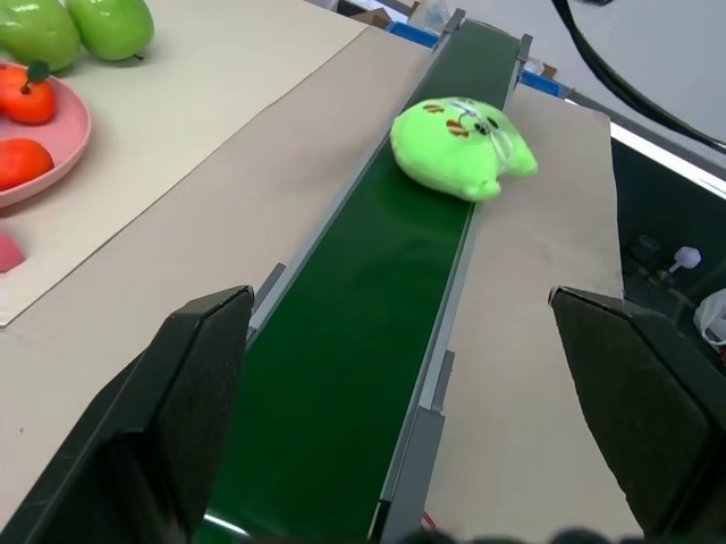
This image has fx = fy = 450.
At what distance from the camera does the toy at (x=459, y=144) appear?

27.9 centimetres.

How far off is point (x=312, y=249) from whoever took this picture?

24.8 centimetres.

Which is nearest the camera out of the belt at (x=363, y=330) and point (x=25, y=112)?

The belt at (x=363, y=330).

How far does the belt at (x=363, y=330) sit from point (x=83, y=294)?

18.9 centimetres.

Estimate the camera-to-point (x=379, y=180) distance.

30.6 centimetres.

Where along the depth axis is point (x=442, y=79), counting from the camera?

42.7 centimetres.

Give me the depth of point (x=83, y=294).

28.1 centimetres.

